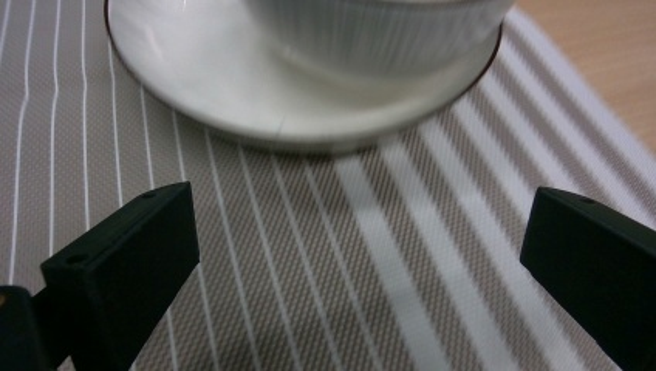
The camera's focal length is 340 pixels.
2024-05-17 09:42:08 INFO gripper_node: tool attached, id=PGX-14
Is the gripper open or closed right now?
Open, fingers apart
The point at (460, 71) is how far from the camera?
5.9 inches
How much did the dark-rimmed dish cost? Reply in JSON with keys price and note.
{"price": null, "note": "can't tell the price from a photo"}
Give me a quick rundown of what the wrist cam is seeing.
A pale bowl or cup sits on a white dish with a dark rim, near the top of the frame. Under it is a grey-brown woven mat with white stripes, with a bit of wood-look surface at the upper right. Two black gripper fingers show at the left and right edges.
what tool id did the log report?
PGX-14
